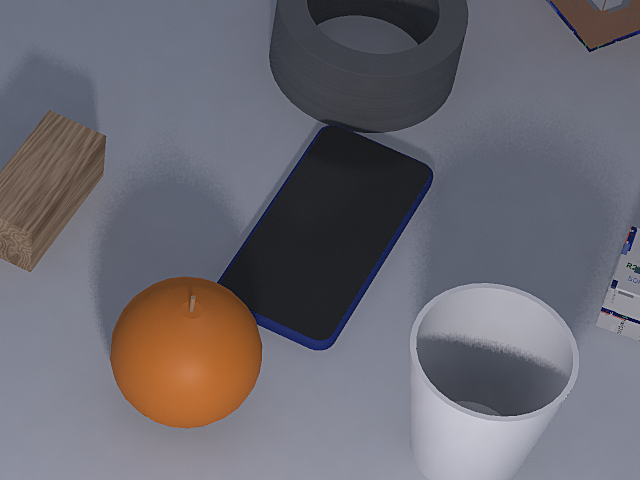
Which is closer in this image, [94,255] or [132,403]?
[132,403]

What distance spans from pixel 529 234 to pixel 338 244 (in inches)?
4.36

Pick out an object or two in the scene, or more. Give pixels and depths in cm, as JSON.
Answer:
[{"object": "phone", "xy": [326, 236], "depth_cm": 131.7}, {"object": "cup", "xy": [487, 374], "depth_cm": 124.9}]

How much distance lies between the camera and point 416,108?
54.12 inches

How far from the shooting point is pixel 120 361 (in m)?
1.20

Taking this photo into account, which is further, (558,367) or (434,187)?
(434,187)

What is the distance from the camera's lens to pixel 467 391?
1.26m

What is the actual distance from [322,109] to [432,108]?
0.212 feet

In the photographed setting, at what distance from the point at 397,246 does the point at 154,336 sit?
0.626 ft

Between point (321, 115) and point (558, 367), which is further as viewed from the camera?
point (321, 115)

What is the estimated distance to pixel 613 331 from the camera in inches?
51.51

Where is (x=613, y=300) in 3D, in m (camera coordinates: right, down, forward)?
(0.156, 0.032, 1.290)

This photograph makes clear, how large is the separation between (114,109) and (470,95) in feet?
0.68

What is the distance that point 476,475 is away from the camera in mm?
1212

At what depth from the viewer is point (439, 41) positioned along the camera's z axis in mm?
1364

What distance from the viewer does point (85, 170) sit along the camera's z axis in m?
1.30

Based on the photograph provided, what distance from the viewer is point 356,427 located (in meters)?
1.25

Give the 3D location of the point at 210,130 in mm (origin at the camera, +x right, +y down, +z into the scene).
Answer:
(-62, -62, 1366)
